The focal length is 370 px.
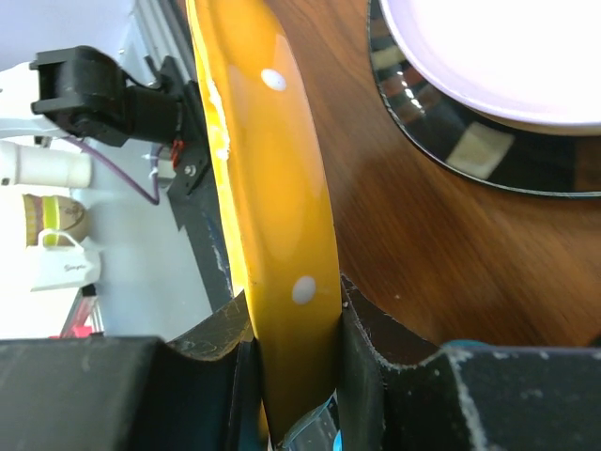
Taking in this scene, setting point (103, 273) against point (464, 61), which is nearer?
point (464, 61)

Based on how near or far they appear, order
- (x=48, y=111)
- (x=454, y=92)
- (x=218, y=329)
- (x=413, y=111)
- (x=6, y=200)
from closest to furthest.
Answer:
(x=218, y=329) < (x=454, y=92) < (x=413, y=111) < (x=48, y=111) < (x=6, y=200)

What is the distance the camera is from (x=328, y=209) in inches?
3.63

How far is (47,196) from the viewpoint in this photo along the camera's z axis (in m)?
0.715

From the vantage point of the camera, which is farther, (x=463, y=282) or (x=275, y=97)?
(x=463, y=282)

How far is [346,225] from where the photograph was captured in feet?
0.939

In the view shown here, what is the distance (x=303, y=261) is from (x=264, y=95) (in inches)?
1.56

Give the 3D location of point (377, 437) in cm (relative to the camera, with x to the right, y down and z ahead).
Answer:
(1.2, 3.6, 6.5)

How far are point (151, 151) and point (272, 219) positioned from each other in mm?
521

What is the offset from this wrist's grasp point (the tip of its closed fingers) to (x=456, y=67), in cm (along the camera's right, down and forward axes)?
(6.8, -9.2, 1.5)

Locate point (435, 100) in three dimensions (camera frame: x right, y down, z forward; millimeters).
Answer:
(70, -72, 202)

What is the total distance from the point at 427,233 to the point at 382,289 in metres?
0.053

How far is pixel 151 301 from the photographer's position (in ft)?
1.793

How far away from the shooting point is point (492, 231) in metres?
0.208

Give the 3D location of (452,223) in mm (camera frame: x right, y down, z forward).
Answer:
(88, -5, 225)

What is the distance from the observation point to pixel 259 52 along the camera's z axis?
89mm

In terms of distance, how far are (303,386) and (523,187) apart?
5.31 inches

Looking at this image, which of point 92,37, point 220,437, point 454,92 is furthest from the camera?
point 92,37

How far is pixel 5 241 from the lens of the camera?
2.124 feet

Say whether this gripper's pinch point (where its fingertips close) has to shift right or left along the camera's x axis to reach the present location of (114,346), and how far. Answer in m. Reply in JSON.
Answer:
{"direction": "left", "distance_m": 0.016}

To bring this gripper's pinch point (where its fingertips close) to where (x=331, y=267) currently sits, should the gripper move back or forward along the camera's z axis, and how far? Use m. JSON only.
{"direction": "back", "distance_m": 0.058}

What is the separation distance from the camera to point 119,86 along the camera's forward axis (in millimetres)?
388

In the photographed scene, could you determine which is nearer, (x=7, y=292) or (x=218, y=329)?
(x=218, y=329)

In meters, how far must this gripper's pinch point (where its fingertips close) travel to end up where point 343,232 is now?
0.143

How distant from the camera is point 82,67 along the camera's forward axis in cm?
36.3

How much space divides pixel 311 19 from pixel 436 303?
25.5cm

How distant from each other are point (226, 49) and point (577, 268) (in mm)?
188
